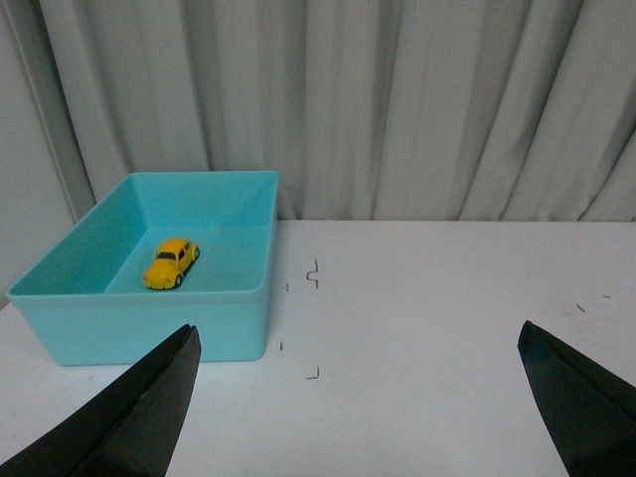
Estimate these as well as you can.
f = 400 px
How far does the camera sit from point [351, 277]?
~57.8cm
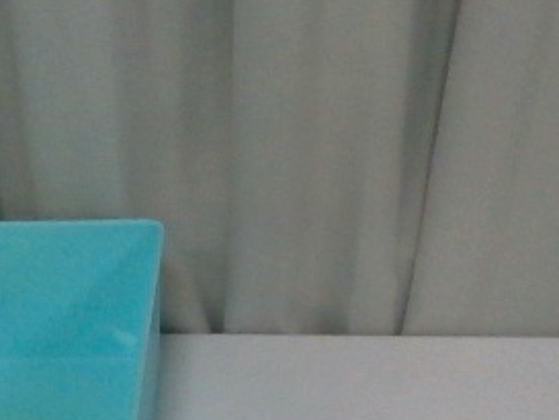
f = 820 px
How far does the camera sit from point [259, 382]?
~53.4cm
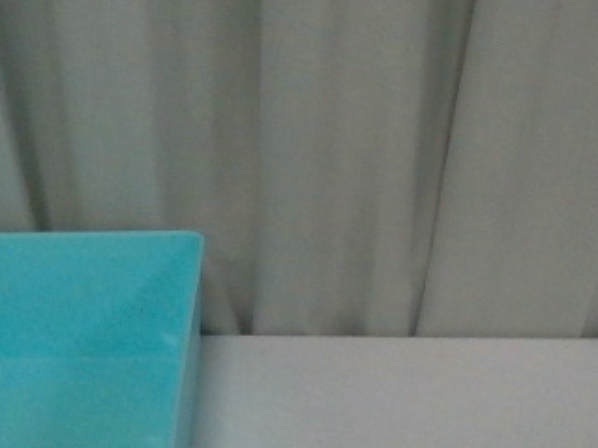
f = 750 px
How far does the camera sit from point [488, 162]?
~50.9cm
